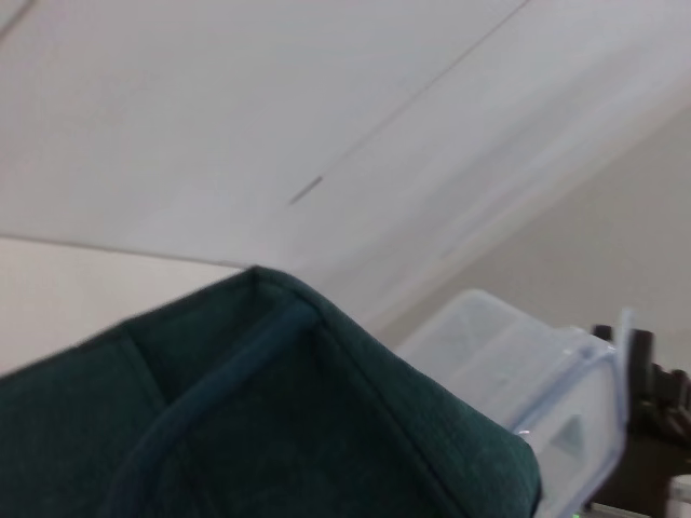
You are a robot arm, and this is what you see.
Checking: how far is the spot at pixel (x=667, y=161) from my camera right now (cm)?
It's about 152.8 centimetres away.
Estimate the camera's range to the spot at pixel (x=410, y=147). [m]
0.720 metres, roughly.
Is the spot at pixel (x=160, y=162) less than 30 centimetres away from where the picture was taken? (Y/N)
N
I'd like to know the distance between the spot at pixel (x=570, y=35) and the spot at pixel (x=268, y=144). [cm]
The distance is about 37.9 centimetres.
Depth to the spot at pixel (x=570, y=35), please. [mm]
It's about 710 millimetres away.
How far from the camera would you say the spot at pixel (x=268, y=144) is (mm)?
That's 541 millimetres.
